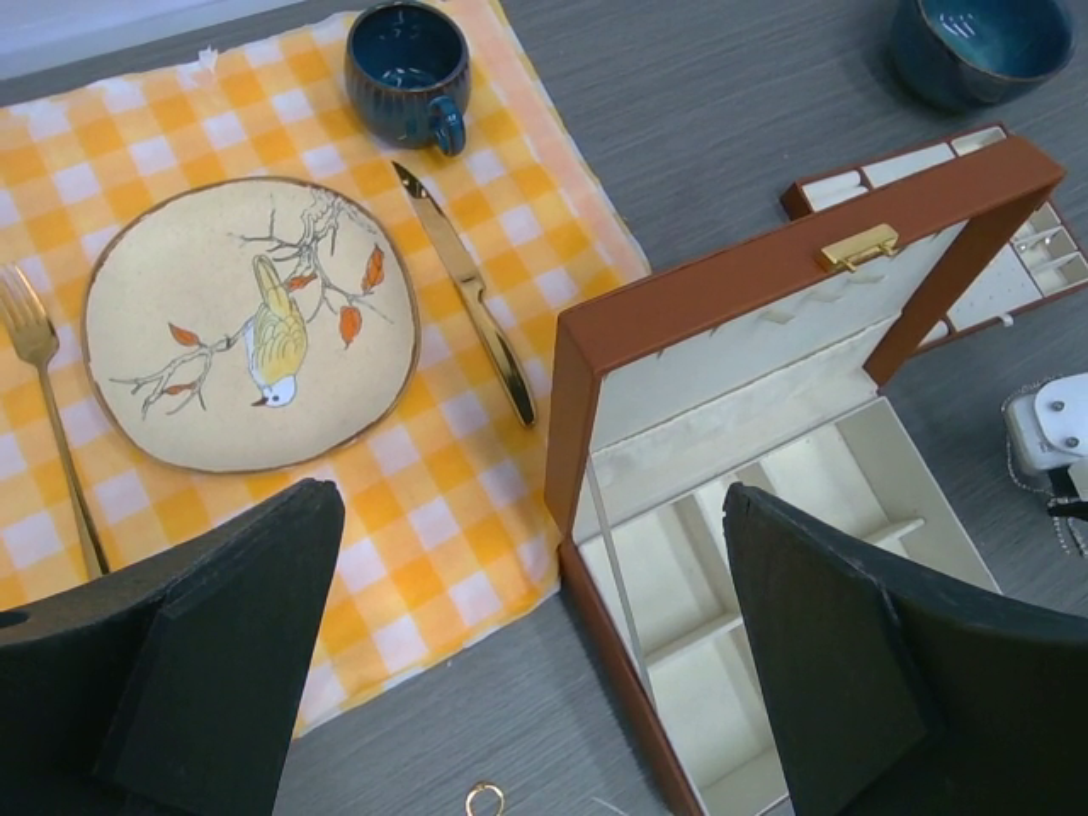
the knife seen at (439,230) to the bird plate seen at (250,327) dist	5.6 inches.
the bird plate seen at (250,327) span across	7.7 inches.
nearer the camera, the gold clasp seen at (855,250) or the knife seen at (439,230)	The gold clasp.
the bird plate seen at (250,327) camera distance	16.6 inches.
